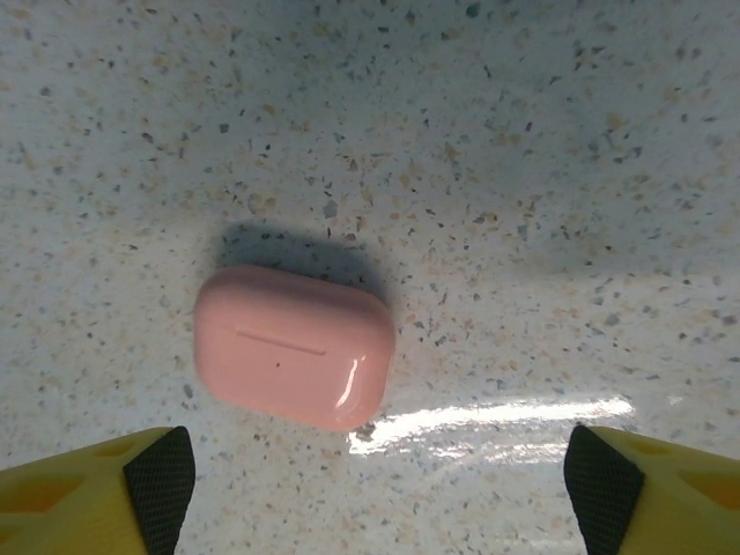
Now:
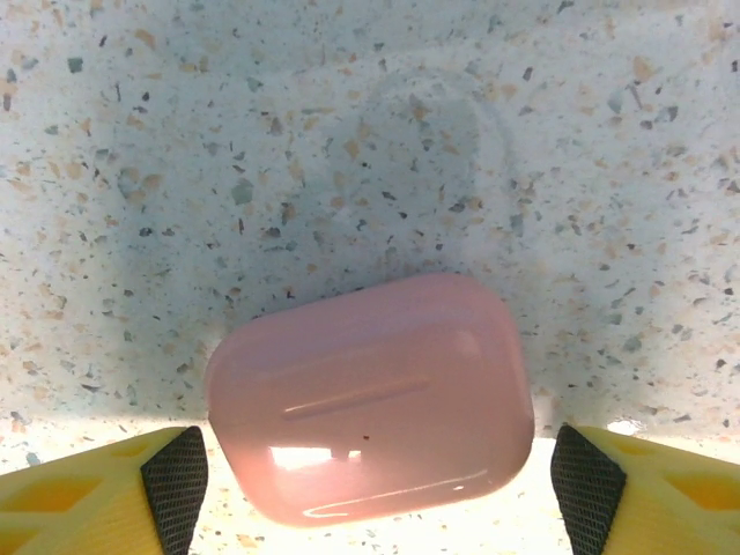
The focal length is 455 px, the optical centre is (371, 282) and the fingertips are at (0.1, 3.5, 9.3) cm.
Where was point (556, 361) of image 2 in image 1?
[554, 330]
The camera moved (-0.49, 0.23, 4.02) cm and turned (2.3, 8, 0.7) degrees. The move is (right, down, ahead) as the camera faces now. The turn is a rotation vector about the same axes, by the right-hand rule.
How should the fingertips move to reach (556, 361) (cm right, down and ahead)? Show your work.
Match in image 1: (554, 330)
Lens distortion: small
Corrected for the turn = (554, 330) rotated by (-2.3, -8, -0.7) degrees = (485, 344)
Parallax in x = 485 - 556 = -71 px
Pixels from centre = 485 - 371 = 114 px
Depth = (focal length * move right - pixels from centre * move ahead) / parallax = (455 * (-0.49) - 114 * 4.02) / (-71) = (-222.95 - 458.28) / (-71) = -681.23 / (-71) = 9.6 cm
Right of the camera = (x - centre x) * depth / focal length = (556 - 371) * 9.6 / 455 = 3.9 cm
Down from the camera = (y - centre y) * depth / focal length = (361 - 282) * 9.6 / 455 = 1.7 cm
From the fingertips = (right, down, depth) - fingertips = (3.9, 1.7, 9.6) - (0.1, 3.5, 9.3) = (3.8, -1.8, 0.3) cm
Would closing now pinch that exact spot? maybe
